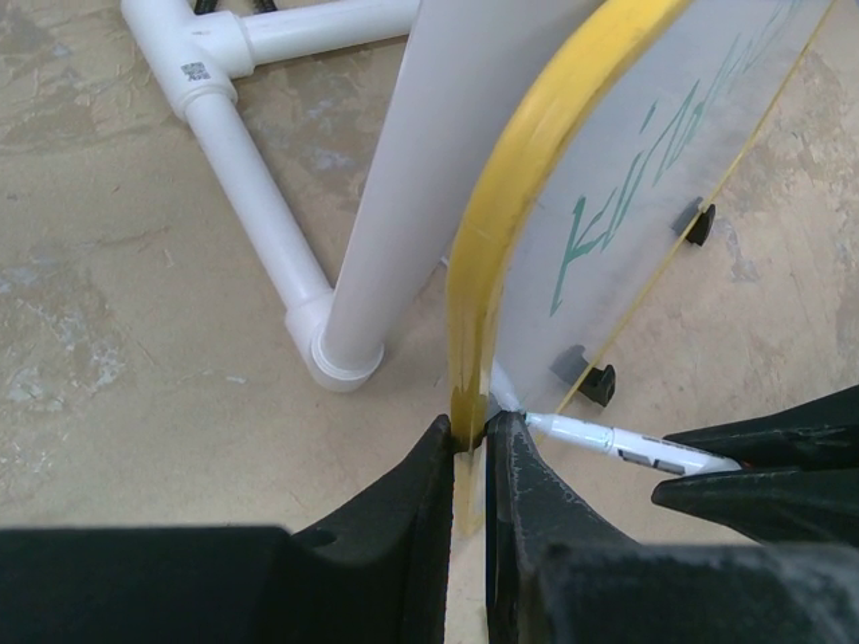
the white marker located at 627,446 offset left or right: 4.6 centimeters right
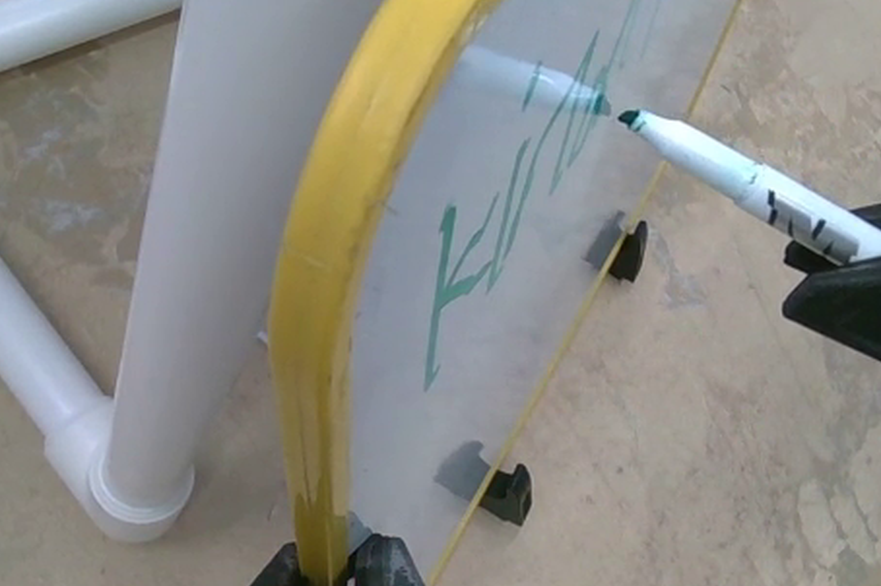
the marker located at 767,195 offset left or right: 8.8 centimeters right
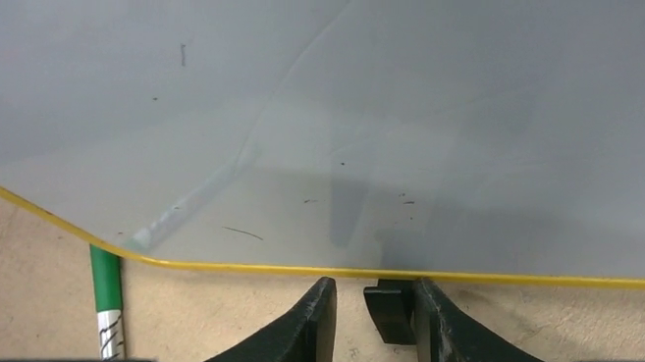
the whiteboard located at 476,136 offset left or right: 2.3 centimeters right
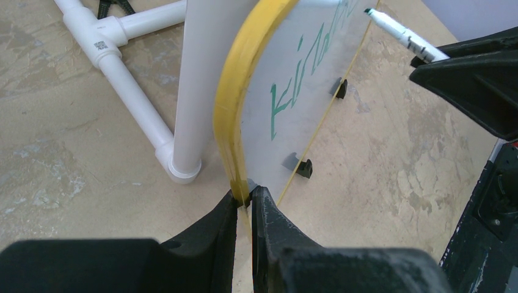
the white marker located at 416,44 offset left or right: 11.4 centimeters right
